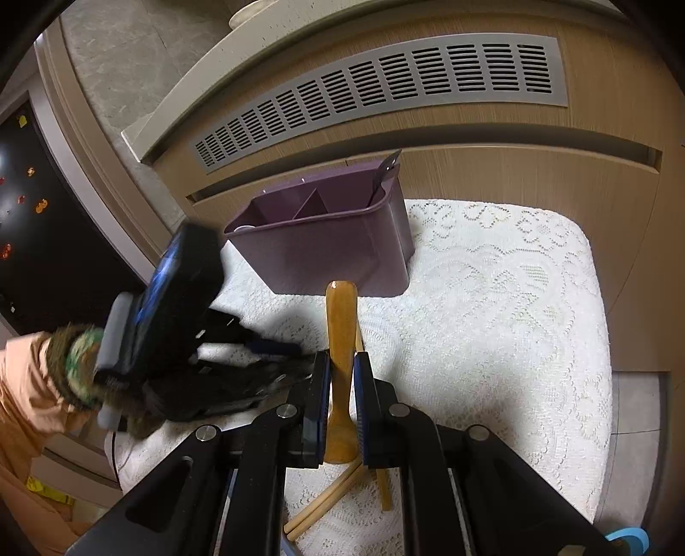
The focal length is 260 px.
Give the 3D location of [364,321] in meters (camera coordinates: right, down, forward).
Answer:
(0.022, 0.030, 0.252)

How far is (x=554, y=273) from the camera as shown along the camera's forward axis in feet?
0.65

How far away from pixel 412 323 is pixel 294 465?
0.18 m

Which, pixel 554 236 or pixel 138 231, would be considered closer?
pixel 554 236

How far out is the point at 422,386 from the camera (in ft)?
0.62

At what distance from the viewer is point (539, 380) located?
0.489 ft

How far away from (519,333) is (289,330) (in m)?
0.23

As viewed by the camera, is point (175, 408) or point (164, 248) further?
point (164, 248)

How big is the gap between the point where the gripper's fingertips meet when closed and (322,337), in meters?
0.13

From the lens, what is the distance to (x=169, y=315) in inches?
4.19

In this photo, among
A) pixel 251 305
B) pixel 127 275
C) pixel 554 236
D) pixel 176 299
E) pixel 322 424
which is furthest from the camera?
pixel 127 275

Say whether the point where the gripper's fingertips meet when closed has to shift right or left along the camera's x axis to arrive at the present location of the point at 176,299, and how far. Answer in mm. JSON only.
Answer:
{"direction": "left", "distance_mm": 77}

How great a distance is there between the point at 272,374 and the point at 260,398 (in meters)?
0.03

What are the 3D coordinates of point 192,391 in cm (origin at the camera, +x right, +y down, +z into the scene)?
(-9.3, 6.3, 13.6)

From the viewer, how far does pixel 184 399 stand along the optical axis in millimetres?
128

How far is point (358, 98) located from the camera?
0.811 feet

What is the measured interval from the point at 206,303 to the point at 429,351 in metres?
0.17

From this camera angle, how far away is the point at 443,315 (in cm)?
22.2

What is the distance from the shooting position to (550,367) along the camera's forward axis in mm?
150

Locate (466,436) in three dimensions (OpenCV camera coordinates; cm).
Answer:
(3.7, 4.3, 6.3)

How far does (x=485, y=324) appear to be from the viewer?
0.20m

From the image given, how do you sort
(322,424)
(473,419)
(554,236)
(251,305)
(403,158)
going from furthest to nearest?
(251,305) → (403,158) → (554,236) → (473,419) → (322,424)

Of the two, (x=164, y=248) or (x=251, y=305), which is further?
(x=164, y=248)

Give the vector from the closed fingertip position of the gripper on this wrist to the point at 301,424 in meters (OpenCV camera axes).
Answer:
(-0.014, 0.007, -0.053)

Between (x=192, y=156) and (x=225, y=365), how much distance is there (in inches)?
18.29

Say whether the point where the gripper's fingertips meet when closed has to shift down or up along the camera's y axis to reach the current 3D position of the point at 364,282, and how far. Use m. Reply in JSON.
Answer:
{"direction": "up", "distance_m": 0.044}

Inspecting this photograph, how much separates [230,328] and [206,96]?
364mm
